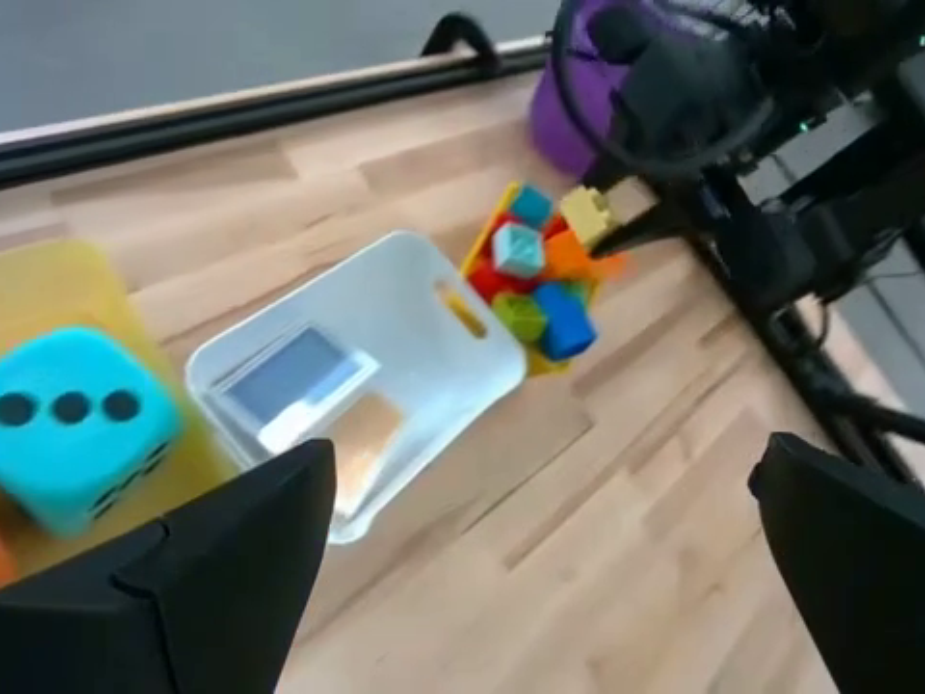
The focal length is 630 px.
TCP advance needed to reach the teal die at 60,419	17.0 centimeters
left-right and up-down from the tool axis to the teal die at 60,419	Left by 21.6 centimeters, down by 7.6 centimeters
